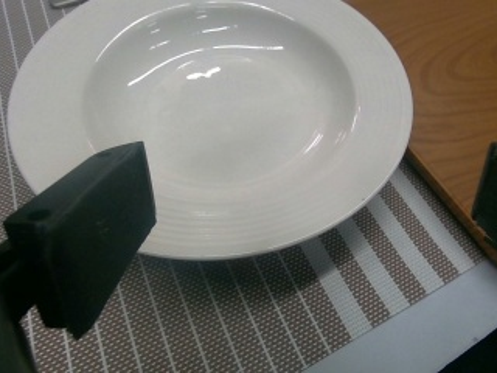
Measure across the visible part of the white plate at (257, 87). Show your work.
True size ≈ 19.8 cm
Edge pixels: (10, 129), (409, 129)
Apparent size = 409 - 10 = 399 px
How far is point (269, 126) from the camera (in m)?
0.207
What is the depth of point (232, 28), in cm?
23.6
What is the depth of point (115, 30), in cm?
20.7
